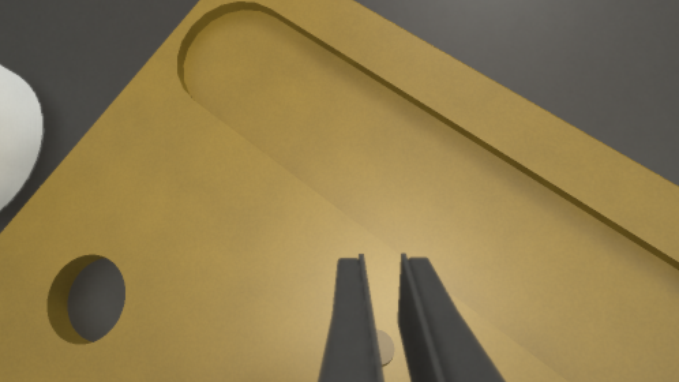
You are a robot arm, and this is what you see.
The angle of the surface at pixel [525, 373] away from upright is 90°.
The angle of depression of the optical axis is 75°.
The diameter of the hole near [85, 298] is 0.03 meters.
